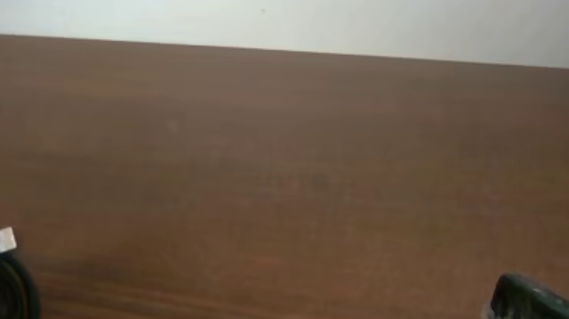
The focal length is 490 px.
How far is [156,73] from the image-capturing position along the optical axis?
0.56 m

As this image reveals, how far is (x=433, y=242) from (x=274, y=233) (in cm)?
11.0

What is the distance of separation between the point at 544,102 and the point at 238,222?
368 millimetres

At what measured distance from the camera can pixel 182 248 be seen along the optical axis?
1.100ft

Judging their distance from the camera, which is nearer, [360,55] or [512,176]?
[512,176]

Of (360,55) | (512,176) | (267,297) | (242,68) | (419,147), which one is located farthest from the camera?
(360,55)

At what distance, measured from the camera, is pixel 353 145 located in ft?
1.47

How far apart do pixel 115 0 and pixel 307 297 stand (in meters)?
0.47

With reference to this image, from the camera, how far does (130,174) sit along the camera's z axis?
0.40 m

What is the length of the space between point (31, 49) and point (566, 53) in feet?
2.17

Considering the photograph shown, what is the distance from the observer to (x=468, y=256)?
344 mm

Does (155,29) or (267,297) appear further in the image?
(155,29)

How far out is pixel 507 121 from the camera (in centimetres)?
49.6

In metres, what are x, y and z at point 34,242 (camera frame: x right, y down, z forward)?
(-0.173, 0.057, 0.332)

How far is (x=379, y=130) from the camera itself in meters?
0.47

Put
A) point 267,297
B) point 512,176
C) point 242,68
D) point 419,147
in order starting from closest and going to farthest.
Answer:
1. point 267,297
2. point 512,176
3. point 419,147
4. point 242,68

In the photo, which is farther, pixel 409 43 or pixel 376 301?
pixel 409 43

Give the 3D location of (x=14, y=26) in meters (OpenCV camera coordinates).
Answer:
(-0.370, -0.182, 0.636)

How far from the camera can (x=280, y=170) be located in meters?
0.41

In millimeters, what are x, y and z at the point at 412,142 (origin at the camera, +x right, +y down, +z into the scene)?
(116, -16, 458)

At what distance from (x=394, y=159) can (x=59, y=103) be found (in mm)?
338

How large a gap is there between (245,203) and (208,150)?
0.260ft

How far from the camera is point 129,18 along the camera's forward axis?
2.020 feet
